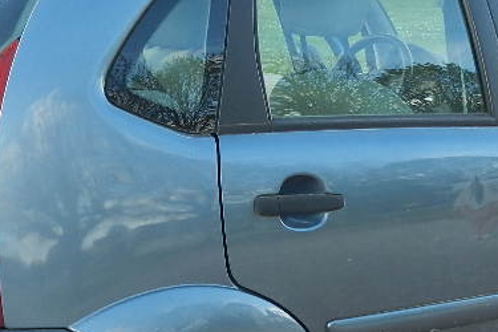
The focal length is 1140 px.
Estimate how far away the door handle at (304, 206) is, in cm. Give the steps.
Edge pixels: (254, 206), (344, 203)
True size ~ 17.6 cm
Size in pixels = sqrt((344 - 254)**2 + (206 - 203)**2) = 90 px
Distance from the camera = focal length * true size / size in pixels = 1140 * 17.6 / 90 = 222.9 cm
